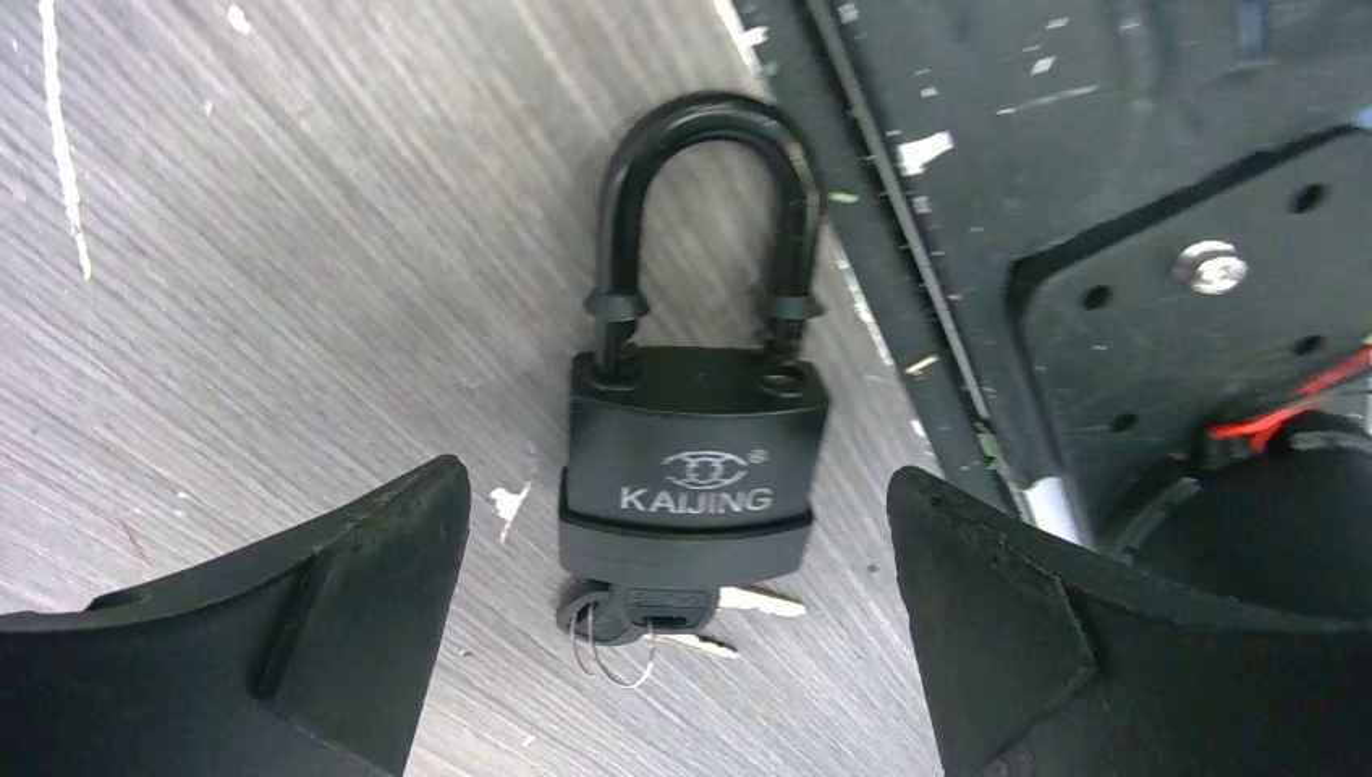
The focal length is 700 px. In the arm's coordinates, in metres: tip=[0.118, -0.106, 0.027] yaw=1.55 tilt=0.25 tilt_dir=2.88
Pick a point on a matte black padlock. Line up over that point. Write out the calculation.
Matte black padlock: pixel (694, 471)
Spot straight below the gripper: (673, 476)
Gap right in the image ~ 0.004 m
Gap up in the image ~ 0.007 m
Image right, in the arm's axes = (cos(yaw), sin(yaw)) = (cos(1.55), sin(1.55)) = (0.021, 1.000)
Image up, in the arm's axes = (-sin(yaw), cos(yaw)) = (-1.000, 0.021)
Move = gap right * image right + gap up * image up = 0.004 * (0.021, 1.000) + 0.007 * (-1.000, 0.021) = (-0.007, 0.004) m
Target = tip + move = (0.118, -0.106) + (-0.007, 0.004) = (0.111, -0.102) m
Length of the move = sqrt((-0.007)**2 + 0.004**2) = 0.008 m
Lined up to begin with (within 0.02 m)? 0.008 < 0.02, so yes
